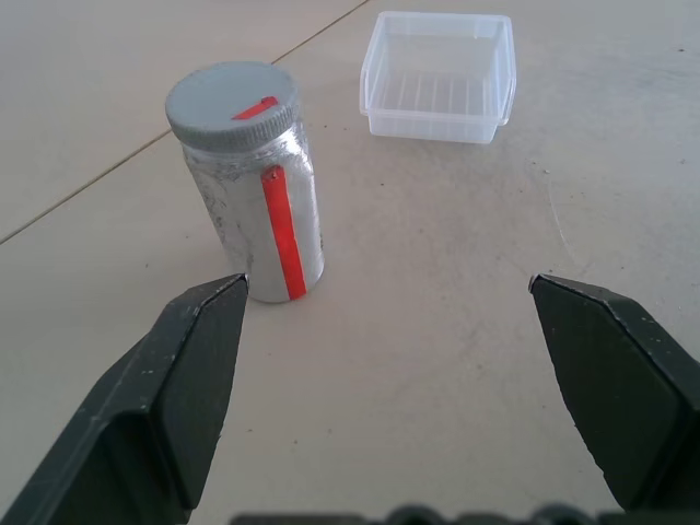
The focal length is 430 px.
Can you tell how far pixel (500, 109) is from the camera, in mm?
275

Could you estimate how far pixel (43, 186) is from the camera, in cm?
28.7

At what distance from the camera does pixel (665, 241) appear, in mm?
233

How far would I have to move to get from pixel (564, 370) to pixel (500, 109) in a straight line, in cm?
22.9

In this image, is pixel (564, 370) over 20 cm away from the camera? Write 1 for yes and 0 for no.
0

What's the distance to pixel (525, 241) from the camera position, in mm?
238

